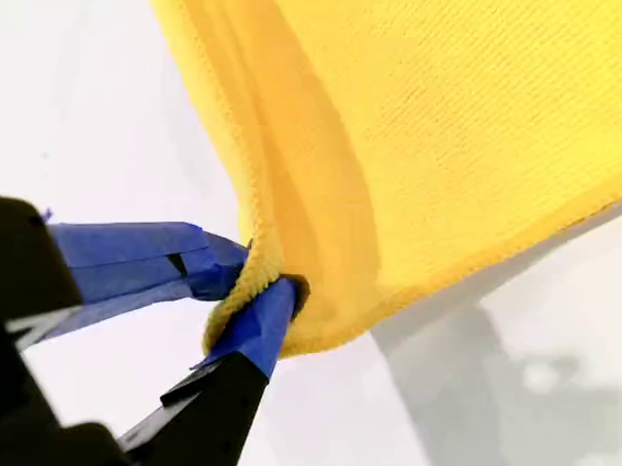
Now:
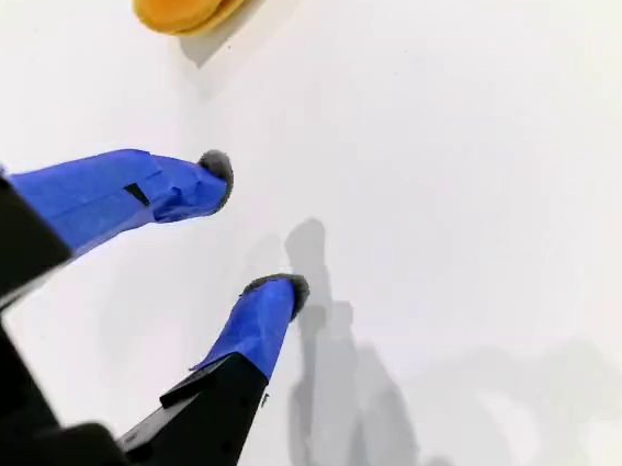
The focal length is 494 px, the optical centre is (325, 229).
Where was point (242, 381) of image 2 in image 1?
on the gripper
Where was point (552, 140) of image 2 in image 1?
out of view
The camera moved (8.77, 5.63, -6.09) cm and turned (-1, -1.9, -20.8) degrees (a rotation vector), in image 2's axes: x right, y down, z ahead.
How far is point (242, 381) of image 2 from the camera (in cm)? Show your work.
In image 1: it moves with the camera, so can't triangulate
Estimated depth ~ 9.7 cm
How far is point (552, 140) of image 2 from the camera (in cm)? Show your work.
In image 1: out of view, so can't triangulate
Estimated depth ~ 13.0 cm
